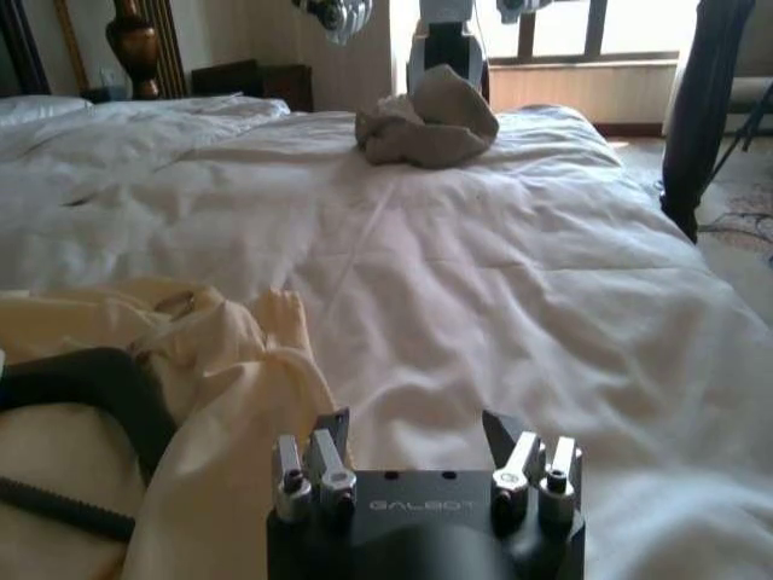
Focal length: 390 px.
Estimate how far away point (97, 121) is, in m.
1.024
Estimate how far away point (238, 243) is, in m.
0.537
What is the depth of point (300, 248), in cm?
53.4
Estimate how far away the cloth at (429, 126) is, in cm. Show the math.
Real span ~ 29.1 cm
Opposite edges: (370, 162), (481, 96)
Span in the image = sqrt((481 - 370)**2 + (162 - 96)**2) = 129 px
Distance from the camera = focal length * real span / span in the image = 390 * 29.1 / 129 = 88.0 cm
